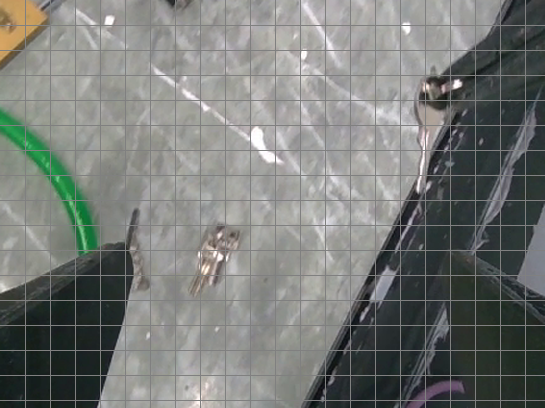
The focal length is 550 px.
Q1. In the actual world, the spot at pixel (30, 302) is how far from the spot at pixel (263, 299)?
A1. 28.4 cm.

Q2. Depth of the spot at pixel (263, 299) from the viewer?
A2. 38.1 cm.

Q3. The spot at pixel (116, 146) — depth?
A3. 36.0 cm.

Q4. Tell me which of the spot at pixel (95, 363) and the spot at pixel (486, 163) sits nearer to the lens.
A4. The spot at pixel (95, 363).

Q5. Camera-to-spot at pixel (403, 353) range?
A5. 41.3 cm.

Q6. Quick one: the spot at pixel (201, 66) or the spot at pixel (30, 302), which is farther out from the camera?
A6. The spot at pixel (201, 66).

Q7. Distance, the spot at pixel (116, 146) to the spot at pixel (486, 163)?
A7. 31.0 cm.

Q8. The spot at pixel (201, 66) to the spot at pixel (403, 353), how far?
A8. 26.1 cm.

